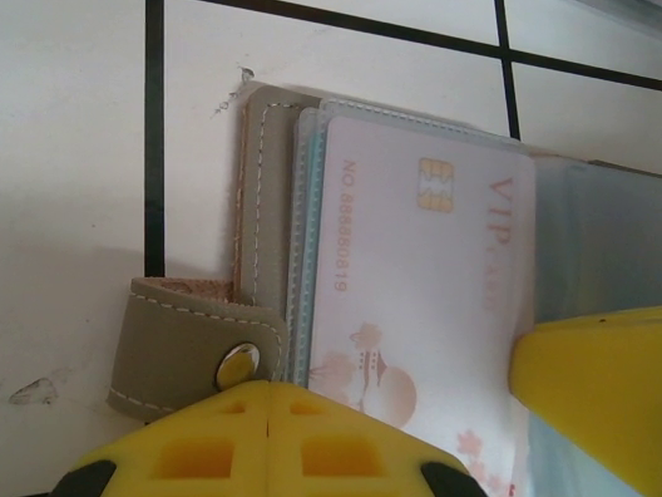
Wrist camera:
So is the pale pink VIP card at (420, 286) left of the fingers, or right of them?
right

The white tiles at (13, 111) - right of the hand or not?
No

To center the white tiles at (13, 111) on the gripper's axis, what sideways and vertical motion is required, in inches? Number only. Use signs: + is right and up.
(-1.8, 2.0)

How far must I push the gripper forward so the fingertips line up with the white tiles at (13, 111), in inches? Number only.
0.8

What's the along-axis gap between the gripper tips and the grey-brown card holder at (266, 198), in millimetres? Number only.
27

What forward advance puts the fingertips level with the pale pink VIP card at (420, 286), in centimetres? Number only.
1.9

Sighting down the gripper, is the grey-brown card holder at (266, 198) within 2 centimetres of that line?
No

